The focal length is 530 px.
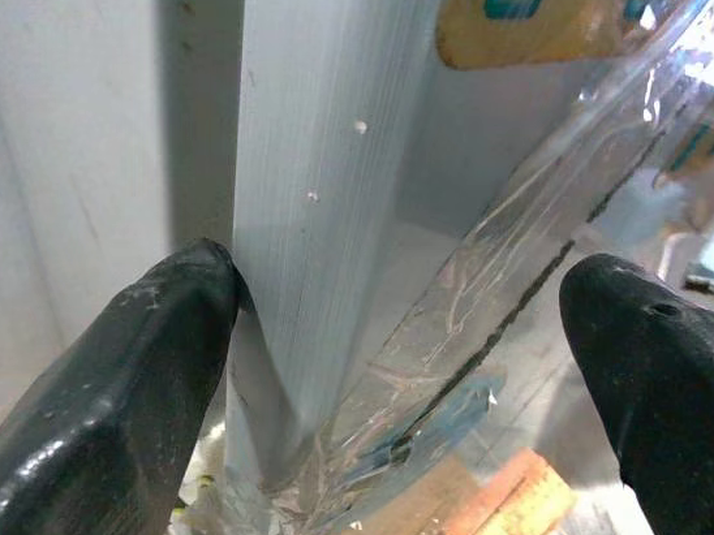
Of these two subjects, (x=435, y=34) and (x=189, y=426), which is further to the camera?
(x=189, y=426)

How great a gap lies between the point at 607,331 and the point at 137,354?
0.070m

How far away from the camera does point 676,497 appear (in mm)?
68

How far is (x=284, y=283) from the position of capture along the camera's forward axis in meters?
0.086

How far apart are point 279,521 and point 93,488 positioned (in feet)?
0.281

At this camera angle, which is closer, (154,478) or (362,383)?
(154,478)

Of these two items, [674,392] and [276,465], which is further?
[276,465]

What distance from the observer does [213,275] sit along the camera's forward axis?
0.087 m

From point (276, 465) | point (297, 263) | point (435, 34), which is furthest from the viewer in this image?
point (276, 465)

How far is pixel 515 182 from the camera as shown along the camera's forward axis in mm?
96

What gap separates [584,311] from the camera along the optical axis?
0.093 m

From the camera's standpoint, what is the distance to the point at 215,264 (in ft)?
0.296

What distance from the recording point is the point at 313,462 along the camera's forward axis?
4.46 inches

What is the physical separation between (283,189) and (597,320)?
0.056 metres

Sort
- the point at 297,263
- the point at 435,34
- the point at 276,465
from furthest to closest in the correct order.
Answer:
1. the point at 276,465
2. the point at 297,263
3. the point at 435,34

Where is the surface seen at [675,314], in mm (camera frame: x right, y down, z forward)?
(46, 7, 76)

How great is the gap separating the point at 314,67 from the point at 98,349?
0.144 ft

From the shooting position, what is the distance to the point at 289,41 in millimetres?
68

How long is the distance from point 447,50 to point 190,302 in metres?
0.050

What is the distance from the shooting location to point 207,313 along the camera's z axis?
8.3cm

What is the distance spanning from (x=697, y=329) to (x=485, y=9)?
0.051m

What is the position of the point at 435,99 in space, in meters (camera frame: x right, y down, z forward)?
(0.010, -0.022, 0.069)

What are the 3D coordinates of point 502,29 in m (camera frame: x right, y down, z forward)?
(0.019, -0.031, 0.068)
